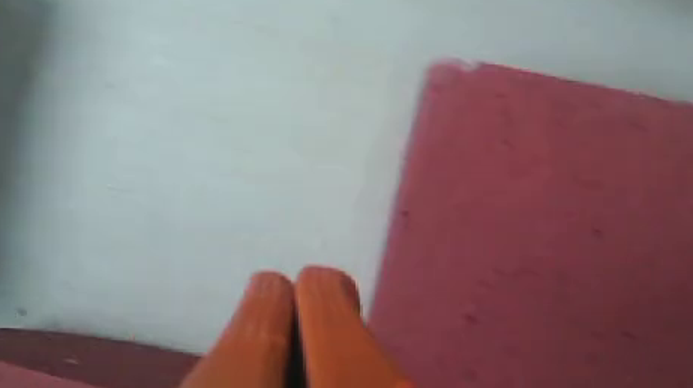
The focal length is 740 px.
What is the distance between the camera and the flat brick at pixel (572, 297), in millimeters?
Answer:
about 212 mm
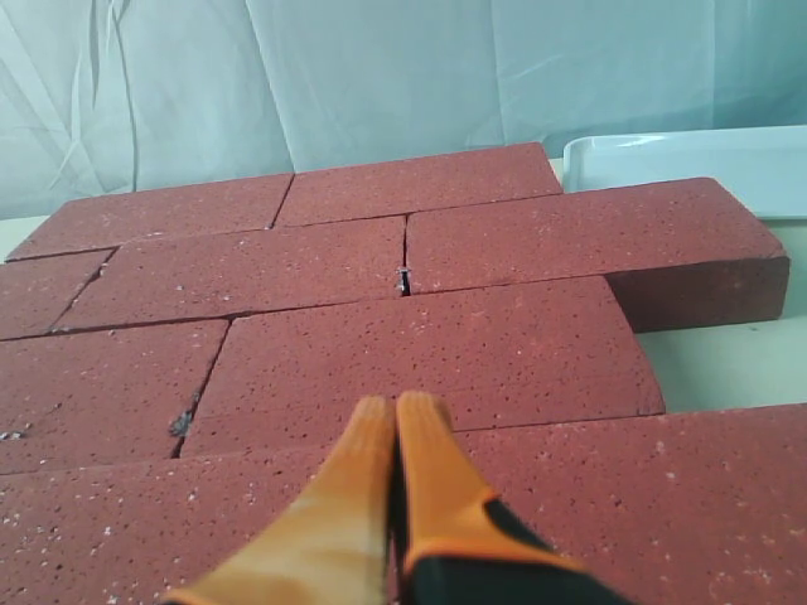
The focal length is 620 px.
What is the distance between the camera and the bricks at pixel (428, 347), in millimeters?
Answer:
about 354 mm
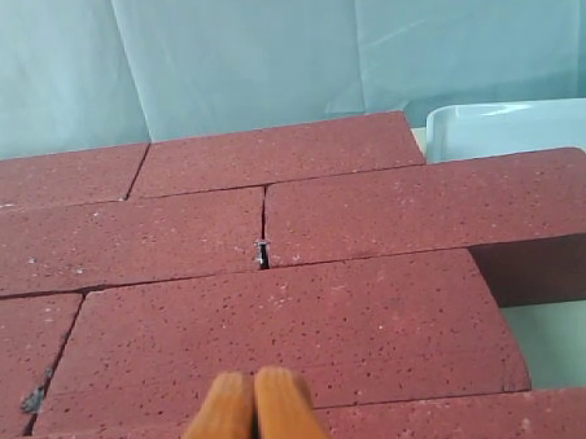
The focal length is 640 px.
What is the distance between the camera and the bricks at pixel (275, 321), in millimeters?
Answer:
about 355 mm
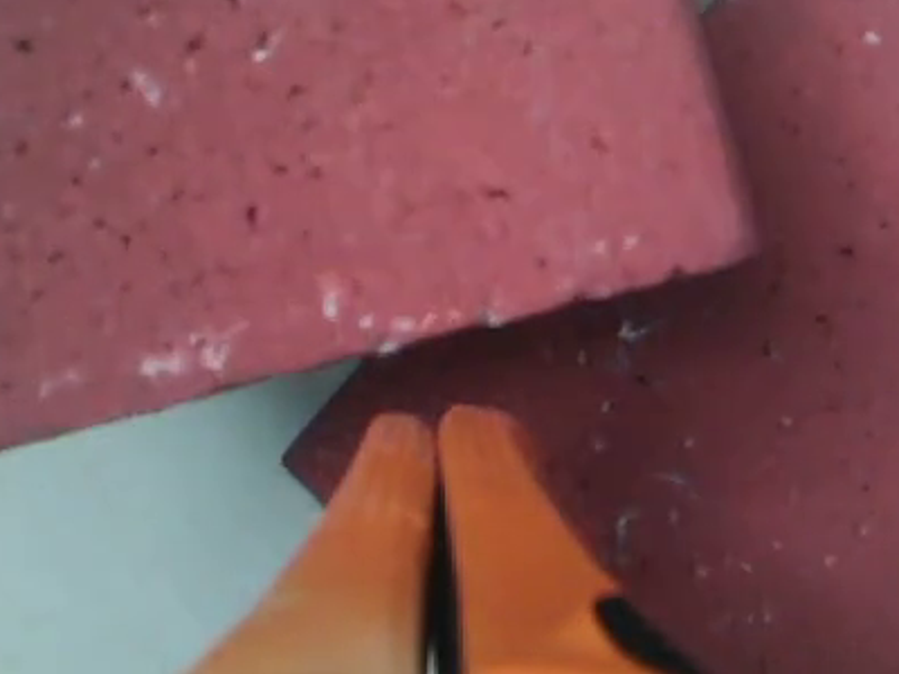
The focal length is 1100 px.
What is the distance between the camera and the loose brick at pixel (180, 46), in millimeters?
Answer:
about 111 mm
